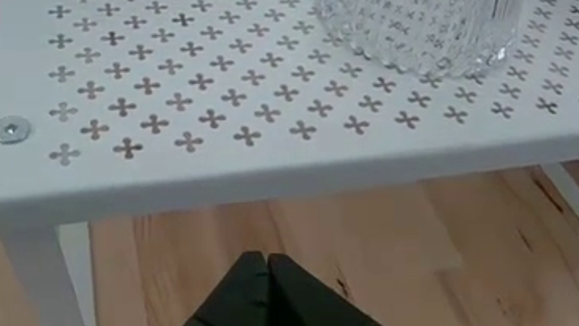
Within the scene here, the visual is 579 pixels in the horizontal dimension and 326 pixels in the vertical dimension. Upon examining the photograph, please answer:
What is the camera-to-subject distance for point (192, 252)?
0.890ft

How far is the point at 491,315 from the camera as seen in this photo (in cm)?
28.0

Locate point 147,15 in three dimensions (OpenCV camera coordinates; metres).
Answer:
(-0.048, -0.050, 0.171)

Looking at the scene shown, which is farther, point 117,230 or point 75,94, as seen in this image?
point 117,230

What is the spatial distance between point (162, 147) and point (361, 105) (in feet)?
0.201

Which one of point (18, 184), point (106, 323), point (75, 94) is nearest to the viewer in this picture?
point (18, 184)

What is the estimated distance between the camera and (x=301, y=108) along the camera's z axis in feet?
0.503

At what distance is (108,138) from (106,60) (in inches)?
1.28

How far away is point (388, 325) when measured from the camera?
0.265 metres

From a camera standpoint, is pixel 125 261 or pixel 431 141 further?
pixel 125 261

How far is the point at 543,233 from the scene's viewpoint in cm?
32.4

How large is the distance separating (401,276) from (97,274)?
0.162 m

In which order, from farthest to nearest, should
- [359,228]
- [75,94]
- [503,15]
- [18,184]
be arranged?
1. [359,228]
2. [503,15]
3. [75,94]
4. [18,184]

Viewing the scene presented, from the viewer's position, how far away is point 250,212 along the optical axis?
0.966 ft

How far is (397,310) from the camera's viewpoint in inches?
10.69

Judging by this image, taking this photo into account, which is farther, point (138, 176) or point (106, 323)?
point (106, 323)

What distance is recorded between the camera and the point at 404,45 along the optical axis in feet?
0.556

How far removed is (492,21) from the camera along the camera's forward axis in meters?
0.177

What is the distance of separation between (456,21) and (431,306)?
16.1 centimetres

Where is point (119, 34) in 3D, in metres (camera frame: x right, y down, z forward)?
(-0.055, -0.042, 0.163)

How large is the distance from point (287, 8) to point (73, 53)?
0.076 meters

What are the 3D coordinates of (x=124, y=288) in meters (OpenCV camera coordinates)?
(-0.084, 0.064, 0.251)

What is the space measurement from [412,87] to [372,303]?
14.2 cm
